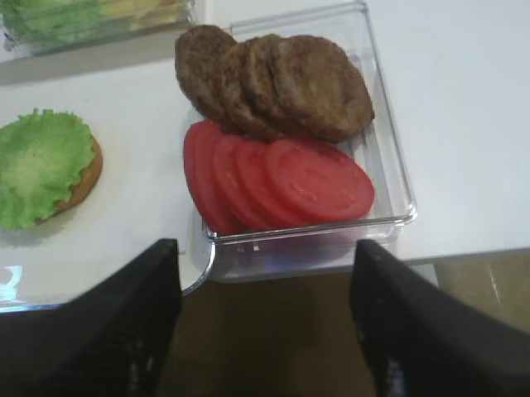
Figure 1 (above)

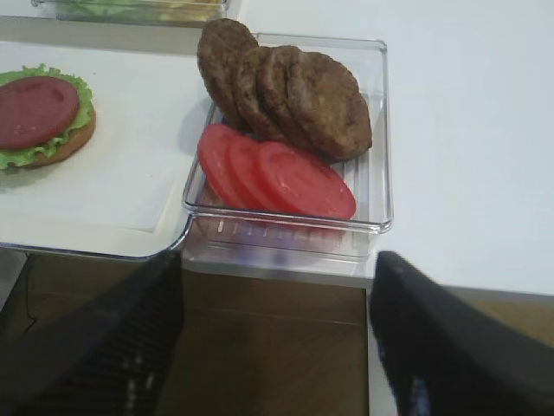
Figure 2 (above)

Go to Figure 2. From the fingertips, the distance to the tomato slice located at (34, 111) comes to 0.301 m.
